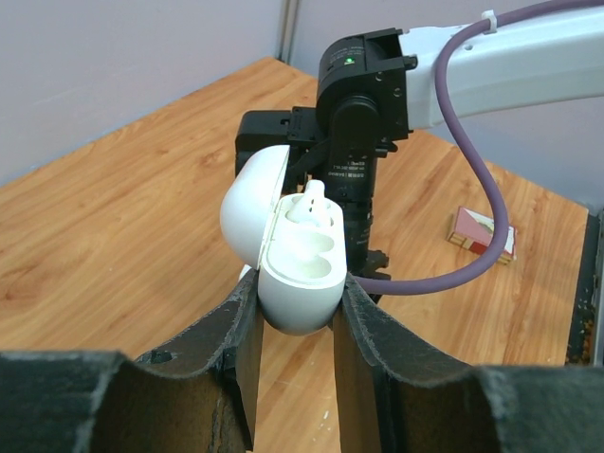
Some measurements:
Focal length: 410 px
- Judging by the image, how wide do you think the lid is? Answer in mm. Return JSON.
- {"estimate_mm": 13}
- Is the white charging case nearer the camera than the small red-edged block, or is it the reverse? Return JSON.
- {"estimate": "white charging case"}
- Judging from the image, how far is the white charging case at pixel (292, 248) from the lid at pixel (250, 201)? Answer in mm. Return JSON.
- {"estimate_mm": 21}
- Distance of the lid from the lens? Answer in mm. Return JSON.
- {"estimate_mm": 107}
